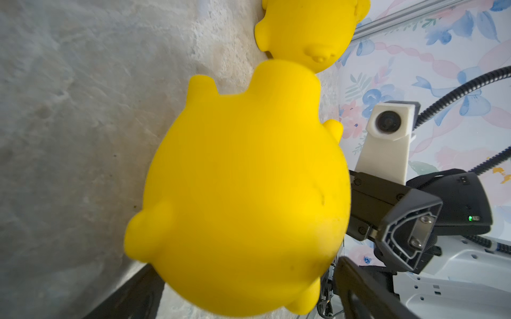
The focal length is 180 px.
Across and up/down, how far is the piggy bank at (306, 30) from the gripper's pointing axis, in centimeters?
5.4 centimeters right and 11.8 centimeters up
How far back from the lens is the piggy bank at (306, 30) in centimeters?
17.5 centimeters
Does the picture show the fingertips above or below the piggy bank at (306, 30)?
below
